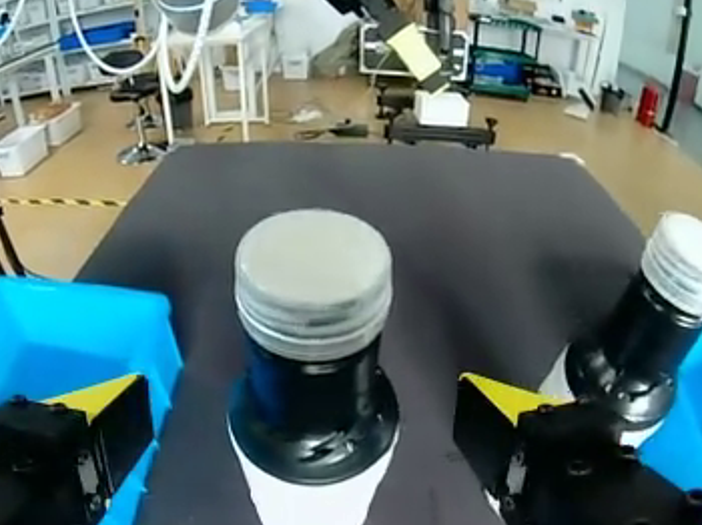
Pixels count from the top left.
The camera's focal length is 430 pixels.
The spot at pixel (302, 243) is 195 mm above the tabletop.
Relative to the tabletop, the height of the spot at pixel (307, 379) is 169 mm.
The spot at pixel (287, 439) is 138 mm above the tabletop.
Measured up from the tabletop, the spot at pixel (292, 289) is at 194 mm.
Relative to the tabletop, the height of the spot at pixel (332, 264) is 194 mm.
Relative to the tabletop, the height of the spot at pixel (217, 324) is 0 mm.
